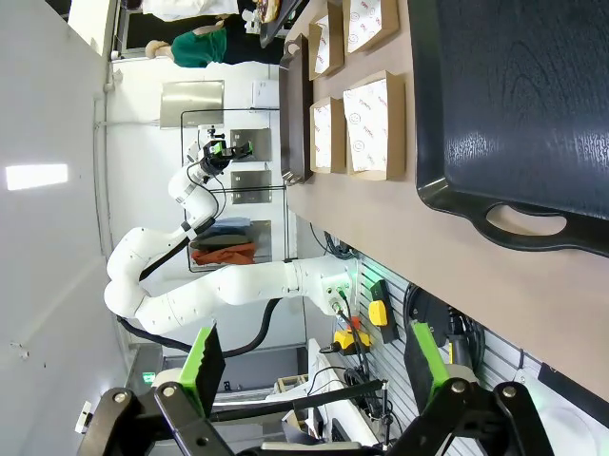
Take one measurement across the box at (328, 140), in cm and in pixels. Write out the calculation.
True span ≈ 14.4 cm
Edge pixels: (328, 98), (328, 172)
Span in pixels = 172 - 98 = 74 px
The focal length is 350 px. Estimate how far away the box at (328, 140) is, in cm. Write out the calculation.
Depth = focal length * true span / span in pixels = 350 * 14.4 / 74 = 68.1 cm
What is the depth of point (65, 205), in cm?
275.4
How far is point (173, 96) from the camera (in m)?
3.857
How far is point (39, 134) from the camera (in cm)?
223.3
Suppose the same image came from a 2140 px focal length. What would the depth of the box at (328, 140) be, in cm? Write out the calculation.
Depth = focal length * true span / span in pixels = 2140 * 14.4 / 74 = 416.4 cm
